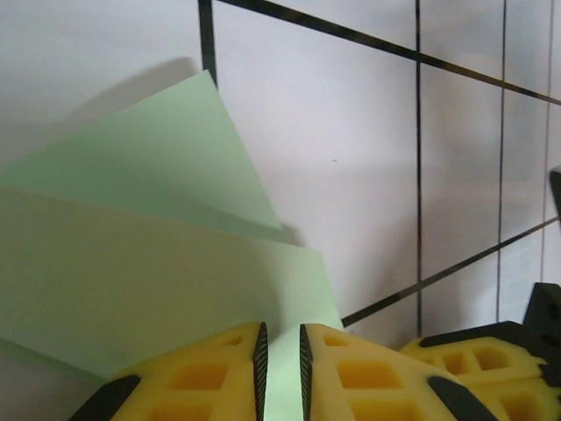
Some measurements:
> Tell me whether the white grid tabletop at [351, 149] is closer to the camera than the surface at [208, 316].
No
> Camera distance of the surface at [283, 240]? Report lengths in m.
0.103
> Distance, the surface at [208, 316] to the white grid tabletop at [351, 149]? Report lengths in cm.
7.3
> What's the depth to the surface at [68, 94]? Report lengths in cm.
6.6
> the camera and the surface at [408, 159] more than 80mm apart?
Yes
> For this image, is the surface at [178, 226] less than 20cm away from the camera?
Yes
